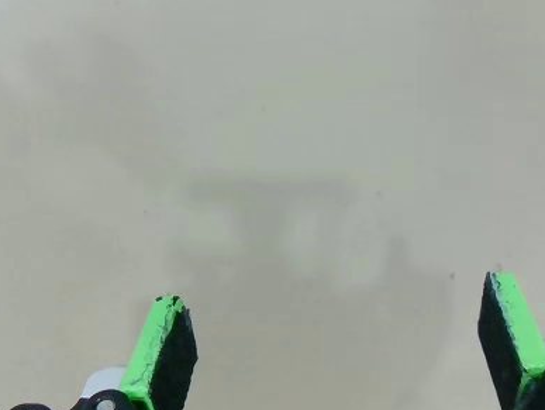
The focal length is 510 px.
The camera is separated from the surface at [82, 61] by 27.1 cm.
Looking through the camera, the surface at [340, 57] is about 26.7 cm away.
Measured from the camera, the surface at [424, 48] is 26.7 cm away.
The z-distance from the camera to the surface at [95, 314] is 25.5 cm.
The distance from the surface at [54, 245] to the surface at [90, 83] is 9.1 cm.
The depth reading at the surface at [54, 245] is 26.0 cm.
